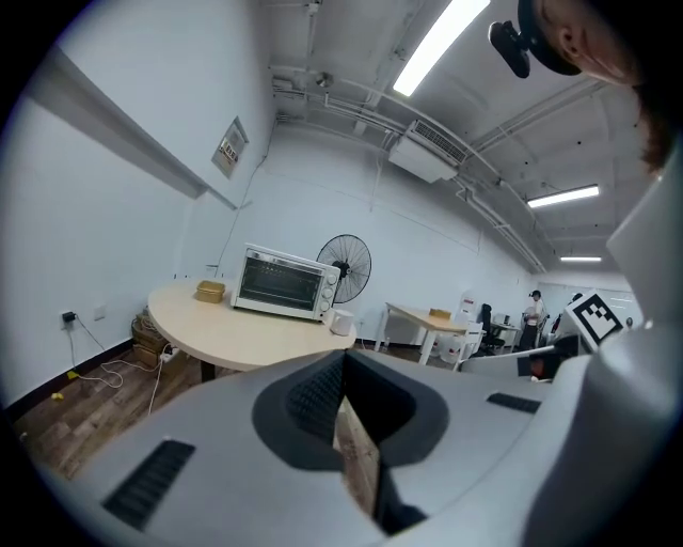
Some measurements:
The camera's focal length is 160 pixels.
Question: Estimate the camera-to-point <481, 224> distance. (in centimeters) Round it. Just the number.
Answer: 282

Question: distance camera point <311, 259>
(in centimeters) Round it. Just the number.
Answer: 209

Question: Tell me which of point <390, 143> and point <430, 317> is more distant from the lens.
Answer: point <390, 143>

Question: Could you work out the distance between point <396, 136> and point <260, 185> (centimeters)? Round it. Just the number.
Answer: 201

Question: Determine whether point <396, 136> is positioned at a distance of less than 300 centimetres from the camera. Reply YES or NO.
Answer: YES

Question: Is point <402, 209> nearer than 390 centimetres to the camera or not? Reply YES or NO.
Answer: YES

